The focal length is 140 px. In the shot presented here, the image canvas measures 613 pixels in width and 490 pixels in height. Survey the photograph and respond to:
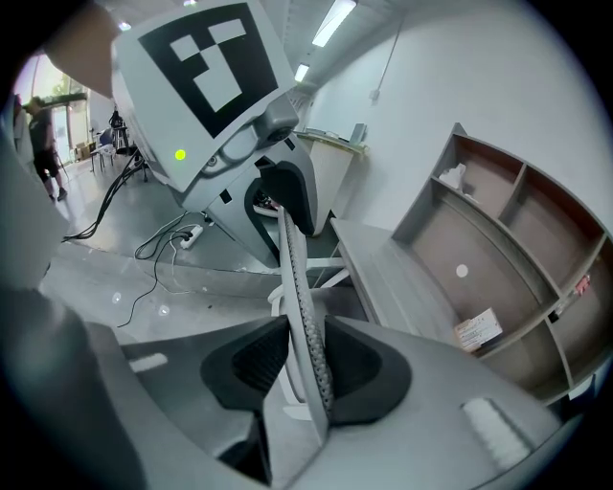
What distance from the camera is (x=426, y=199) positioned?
0.523 metres

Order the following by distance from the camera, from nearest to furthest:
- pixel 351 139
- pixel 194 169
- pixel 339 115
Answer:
pixel 194 169 → pixel 351 139 → pixel 339 115

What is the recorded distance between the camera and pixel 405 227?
2.022 ft

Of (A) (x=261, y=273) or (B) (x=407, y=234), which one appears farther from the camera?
(A) (x=261, y=273)

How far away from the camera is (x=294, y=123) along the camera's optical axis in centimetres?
7.7

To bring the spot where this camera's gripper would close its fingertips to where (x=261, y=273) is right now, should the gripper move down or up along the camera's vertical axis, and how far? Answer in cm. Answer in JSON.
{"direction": "down", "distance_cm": 11.5}

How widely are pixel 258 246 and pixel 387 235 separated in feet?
2.302

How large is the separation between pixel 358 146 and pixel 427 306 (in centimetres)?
118.7

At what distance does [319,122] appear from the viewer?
2307mm

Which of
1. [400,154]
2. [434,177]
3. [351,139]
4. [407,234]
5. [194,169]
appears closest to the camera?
[194,169]

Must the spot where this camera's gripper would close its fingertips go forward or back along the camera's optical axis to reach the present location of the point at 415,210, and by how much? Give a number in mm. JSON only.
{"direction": "forward", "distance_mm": 452}

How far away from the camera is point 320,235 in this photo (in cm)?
129.1

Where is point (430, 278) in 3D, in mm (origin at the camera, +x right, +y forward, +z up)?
(537, 506, -143)

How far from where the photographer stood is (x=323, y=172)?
3.001 ft

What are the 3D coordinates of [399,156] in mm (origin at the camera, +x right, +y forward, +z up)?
(595, 743, 564)

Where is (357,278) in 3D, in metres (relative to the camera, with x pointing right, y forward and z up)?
(0.155, 0.417, -0.100)

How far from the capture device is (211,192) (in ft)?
0.255

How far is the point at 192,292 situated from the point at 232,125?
1138 mm

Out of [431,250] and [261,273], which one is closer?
[431,250]

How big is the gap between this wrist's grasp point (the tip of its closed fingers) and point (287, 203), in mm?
113

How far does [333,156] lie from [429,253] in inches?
30.83

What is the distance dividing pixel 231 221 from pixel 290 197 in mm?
73

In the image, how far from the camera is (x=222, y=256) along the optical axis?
81.7cm

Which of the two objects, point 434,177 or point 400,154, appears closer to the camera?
point 434,177

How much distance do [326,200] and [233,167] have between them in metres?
1.020

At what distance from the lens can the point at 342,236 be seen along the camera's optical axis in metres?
0.533

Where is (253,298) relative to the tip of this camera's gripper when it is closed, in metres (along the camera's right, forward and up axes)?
(-0.370, 0.855, -0.326)
